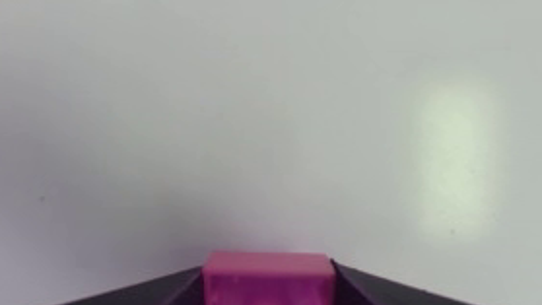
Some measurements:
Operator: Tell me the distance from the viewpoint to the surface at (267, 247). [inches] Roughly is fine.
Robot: About 5 in from the camera.
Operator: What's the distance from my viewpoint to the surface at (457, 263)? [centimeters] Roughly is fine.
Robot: 13 cm, roughly.
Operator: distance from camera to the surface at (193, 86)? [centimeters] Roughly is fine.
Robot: The depth is 13 cm.
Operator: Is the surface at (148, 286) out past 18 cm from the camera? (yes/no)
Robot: No
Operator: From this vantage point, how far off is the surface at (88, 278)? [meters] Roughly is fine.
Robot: Its depth is about 0.13 m.
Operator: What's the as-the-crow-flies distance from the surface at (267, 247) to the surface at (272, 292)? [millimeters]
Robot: approx 37 mm
